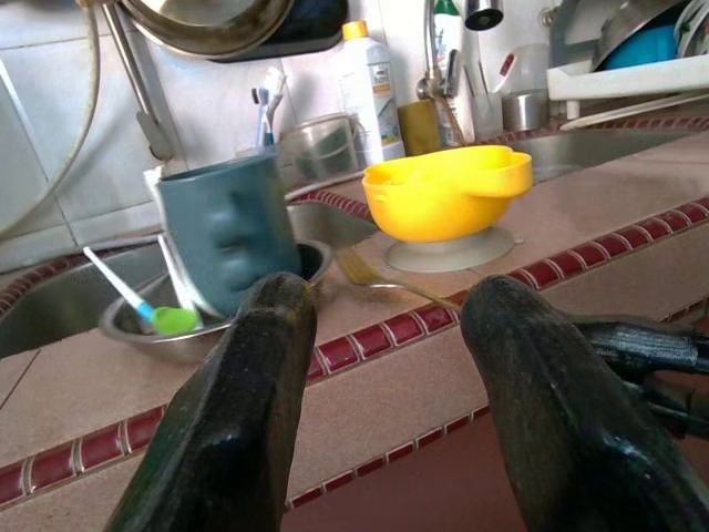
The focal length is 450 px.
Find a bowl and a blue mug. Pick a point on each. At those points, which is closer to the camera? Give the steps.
Bowl: at (439, 196), depth: about 27.9 cm
Blue mug: at (227, 222), depth: about 25.2 cm
Comparison: 25.2 < 27.9
Answer: blue mug
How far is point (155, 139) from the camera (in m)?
0.615
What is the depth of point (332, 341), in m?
0.243
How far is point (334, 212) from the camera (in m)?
0.600
